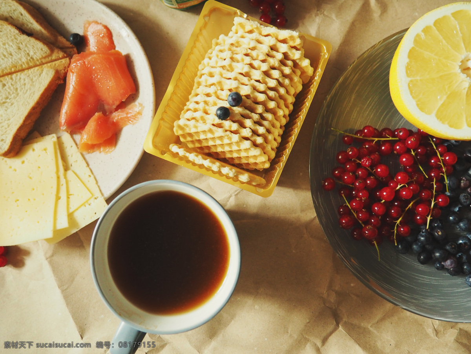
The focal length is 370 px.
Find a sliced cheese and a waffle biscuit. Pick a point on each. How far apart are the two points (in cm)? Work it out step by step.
Sliced cheese: at (88, 181), depth: about 25.3 cm
Waffle biscuit: at (216, 165), depth: about 20.8 cm
Offset across the image: about 9.0 cm
Depth offset = 25.3 - 20.8 = 4.5 cm
Total distance = sqrt(offset across the image^2 + depth offset^2) = sqrt(9.0^2 + 4.5^2) = 10.1 cm
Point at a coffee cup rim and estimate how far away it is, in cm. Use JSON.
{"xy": [232, 258], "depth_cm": 21.4}
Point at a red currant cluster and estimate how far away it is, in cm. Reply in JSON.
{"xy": [389, 189], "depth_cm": 22.9}
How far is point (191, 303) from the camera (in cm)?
22.2
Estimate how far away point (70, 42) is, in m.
0.26
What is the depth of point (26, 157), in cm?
26.0
